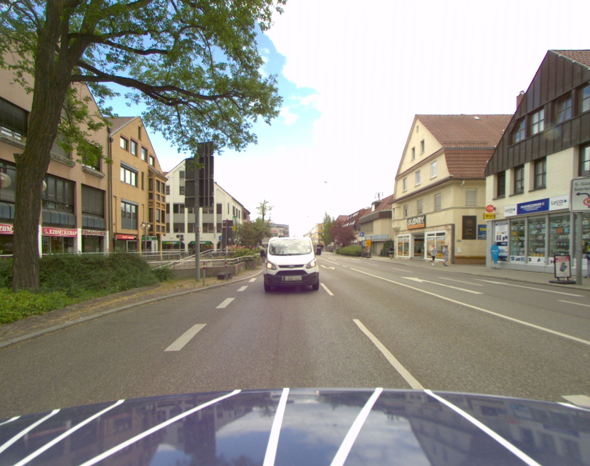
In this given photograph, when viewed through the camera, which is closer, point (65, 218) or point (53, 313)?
point (53, 313)

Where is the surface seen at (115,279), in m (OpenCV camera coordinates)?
(-6.52, 1.67, 9.65)

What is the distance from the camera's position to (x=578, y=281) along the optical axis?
41.0 ft

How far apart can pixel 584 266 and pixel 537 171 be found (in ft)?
19.2

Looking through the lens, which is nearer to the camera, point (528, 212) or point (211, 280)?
point (211, 280)

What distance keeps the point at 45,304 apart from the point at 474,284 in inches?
588

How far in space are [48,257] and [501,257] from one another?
23702 mm

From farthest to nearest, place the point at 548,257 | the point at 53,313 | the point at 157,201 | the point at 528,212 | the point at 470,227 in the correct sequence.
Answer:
the point at 157,201 → the point at 470,227 → the point at 528,212 → the point at 548,257 → the point at 53,313

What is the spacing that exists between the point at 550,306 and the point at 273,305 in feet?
24.6

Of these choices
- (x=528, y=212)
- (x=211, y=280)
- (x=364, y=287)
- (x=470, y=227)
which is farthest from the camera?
(x=470, y=227)

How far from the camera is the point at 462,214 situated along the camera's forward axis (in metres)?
23.3

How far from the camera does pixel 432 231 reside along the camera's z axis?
2670cm

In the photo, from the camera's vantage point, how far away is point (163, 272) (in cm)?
1214

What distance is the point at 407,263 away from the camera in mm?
26724

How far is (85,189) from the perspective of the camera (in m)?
20.8

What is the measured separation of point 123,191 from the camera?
25437 millimetres

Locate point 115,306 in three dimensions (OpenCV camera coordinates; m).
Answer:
(-5.05, 2.08, 7.46)

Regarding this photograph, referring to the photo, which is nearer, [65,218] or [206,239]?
[65,218]

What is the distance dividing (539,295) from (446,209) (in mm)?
16390

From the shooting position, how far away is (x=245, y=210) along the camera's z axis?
64.2 metres

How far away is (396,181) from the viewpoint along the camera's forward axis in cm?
3512

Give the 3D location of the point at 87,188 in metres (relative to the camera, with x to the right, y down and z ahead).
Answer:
(-16.09, -3.37, 21.06)

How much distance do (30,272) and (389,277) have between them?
13.9 m
